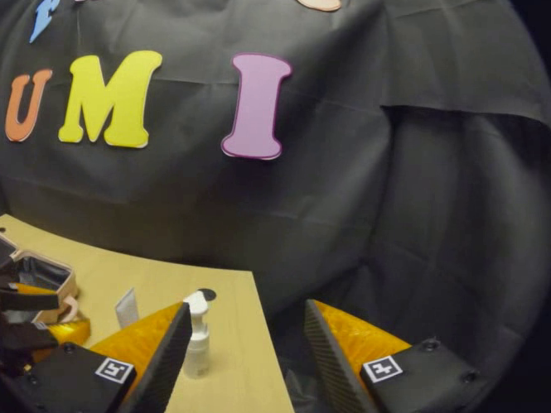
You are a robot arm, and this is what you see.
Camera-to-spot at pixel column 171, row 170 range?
Its depth is about 711 millimetres.

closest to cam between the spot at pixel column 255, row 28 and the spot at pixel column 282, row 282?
Looks like the spot at pixel column 255, row 28.

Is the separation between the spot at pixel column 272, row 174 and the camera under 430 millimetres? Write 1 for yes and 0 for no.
0

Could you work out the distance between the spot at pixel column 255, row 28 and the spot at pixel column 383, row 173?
Approximately 644 millimetres.

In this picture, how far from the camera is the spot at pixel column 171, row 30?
The spot at pixel column 171, row 30 sits about 611 millimetres away.

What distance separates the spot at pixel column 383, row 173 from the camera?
822 millimetres, roughly.

